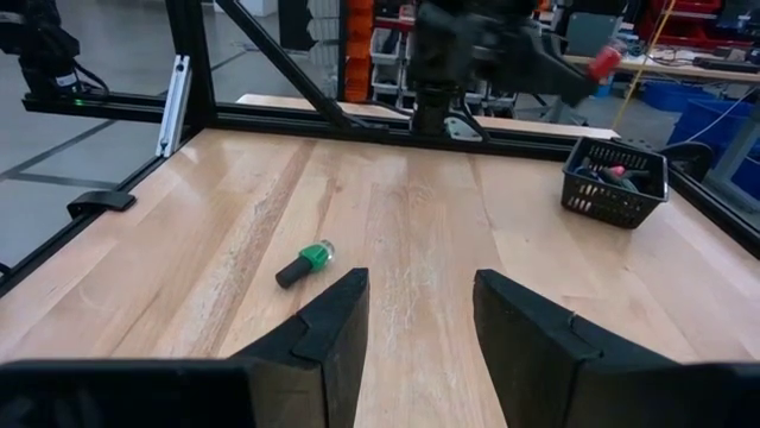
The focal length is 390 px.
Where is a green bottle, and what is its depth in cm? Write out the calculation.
Location: (315, 256)
Edges: (276, 279), (333, 247)
Apparent size = sqrt((333 - 276)^2 + (279 - 247)^2) = 65 px
True size: about 6.2 cm
Distance = focal length * true size / apparent size = 390 * 6.2 / 65 = 37.2 cm
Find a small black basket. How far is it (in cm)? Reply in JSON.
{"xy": [602, 201], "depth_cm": 45.0}
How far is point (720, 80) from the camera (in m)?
1.942
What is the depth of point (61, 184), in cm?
182.7
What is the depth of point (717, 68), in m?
1.969
